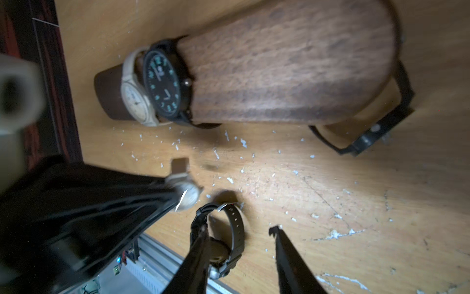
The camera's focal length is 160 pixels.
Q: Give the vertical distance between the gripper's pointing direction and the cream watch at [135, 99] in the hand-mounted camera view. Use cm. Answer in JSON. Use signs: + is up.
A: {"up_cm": 6.1}
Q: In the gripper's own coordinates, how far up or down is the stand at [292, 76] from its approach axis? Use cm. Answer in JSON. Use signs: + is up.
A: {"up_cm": 8.1}
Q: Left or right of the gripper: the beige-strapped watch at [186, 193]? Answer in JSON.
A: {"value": "left"}
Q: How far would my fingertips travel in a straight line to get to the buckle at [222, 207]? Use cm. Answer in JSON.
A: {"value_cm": 9.6}
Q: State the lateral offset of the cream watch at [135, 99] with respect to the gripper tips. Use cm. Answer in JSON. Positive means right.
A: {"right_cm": -8.2}
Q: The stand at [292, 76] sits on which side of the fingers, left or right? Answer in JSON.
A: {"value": "right"}
